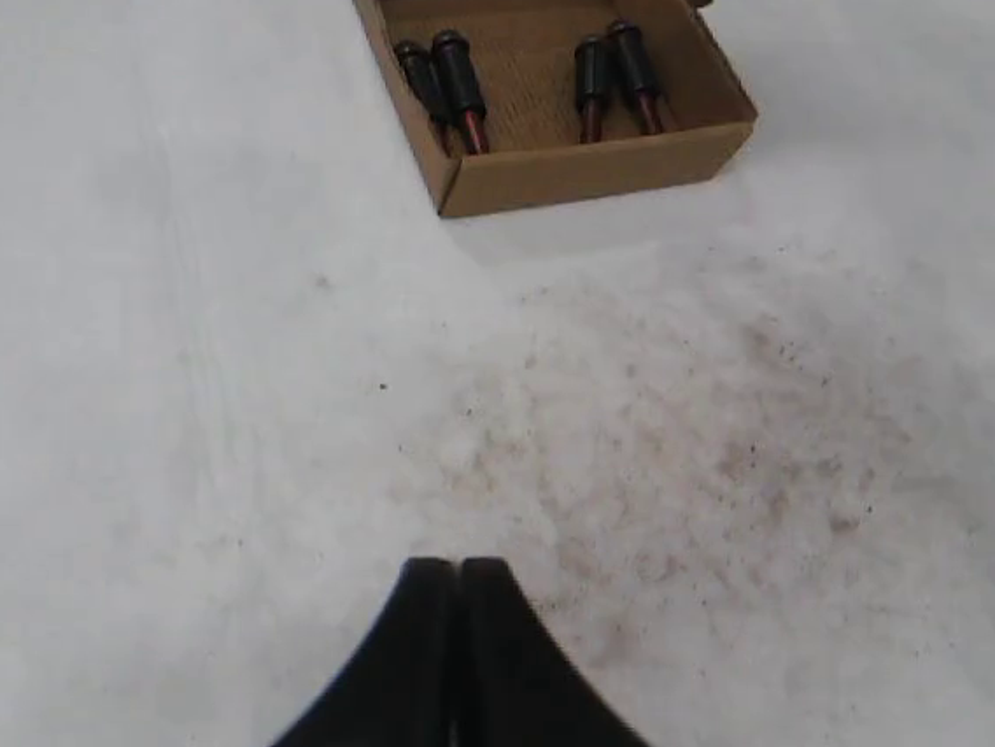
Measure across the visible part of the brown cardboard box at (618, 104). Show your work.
Actual size ≈ 17.2 cm
Edge pixels: (395, 104), (752, 104)
Size in pixels = 752 − 395 = 357 px
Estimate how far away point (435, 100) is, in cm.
41.0
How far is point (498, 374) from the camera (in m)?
0.365
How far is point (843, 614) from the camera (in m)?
0.345
